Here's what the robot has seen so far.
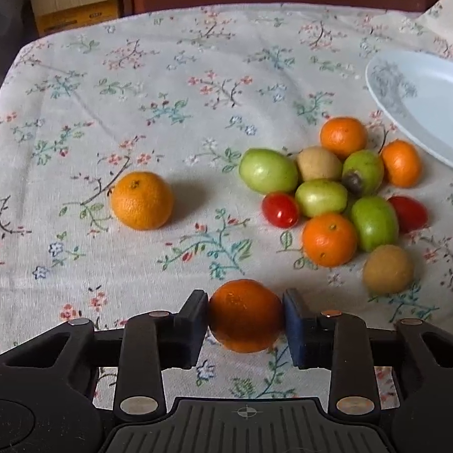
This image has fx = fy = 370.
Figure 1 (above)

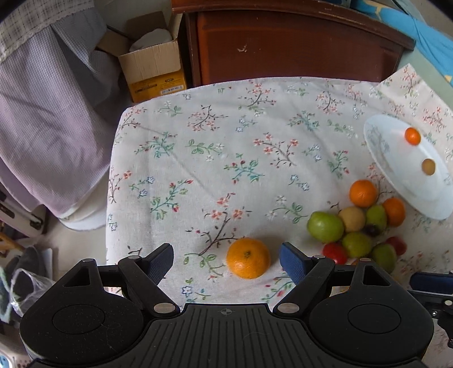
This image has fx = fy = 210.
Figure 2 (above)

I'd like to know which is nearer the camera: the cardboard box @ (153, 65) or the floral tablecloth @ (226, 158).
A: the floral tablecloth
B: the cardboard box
A
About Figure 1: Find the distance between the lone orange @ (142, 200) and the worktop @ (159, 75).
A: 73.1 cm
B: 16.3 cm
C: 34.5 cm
B
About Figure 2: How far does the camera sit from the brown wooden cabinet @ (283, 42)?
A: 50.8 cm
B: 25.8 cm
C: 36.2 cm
B
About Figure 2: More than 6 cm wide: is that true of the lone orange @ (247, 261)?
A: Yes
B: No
B
